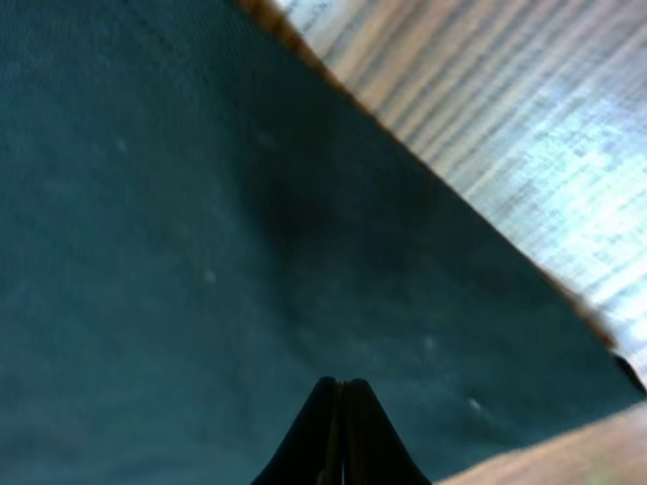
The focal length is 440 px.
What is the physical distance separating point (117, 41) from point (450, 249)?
3.79 inches

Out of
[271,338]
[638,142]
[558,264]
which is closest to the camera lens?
[638,142]

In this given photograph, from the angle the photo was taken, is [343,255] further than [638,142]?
Yes

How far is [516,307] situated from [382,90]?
0.078m

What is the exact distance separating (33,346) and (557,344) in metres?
0.184

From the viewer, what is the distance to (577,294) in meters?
0.126

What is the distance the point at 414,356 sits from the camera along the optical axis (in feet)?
0.484

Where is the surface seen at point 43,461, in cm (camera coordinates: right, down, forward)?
(-13.4, 10.5, 21.4)

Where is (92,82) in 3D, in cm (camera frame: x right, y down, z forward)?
(-5.4, -3.7, 10.4)

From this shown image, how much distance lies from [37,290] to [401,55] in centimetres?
13.5

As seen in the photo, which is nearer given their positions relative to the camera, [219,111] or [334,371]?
[219,111]

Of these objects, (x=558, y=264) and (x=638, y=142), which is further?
(x=558, y=264)

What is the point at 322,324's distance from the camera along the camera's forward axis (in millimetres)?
144

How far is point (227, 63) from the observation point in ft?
0.321

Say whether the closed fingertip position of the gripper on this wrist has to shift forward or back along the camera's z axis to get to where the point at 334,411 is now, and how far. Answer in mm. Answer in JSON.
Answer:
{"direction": "back", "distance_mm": 18}

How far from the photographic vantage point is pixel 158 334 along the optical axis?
154mm

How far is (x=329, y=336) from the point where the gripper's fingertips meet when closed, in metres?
0.052

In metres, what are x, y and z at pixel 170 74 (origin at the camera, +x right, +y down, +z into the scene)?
(-0.035, -0.038, 0.101)

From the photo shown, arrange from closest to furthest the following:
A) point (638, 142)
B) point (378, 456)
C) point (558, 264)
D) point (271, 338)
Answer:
point (378, 456) < point (638, 142) < point (558, 264) < point (271, 338)

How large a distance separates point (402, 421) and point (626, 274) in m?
0.094

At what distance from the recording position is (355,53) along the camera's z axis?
93 mm

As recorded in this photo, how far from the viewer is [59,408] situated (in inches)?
7.32

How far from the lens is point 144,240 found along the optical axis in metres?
0.129

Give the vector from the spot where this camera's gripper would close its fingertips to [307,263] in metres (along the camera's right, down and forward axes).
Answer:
(-0.008, -0.028, 0.035)

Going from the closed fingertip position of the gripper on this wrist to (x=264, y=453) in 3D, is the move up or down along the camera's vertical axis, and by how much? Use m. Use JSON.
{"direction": "down", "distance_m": 0.058}

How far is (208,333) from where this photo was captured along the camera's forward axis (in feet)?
0.495
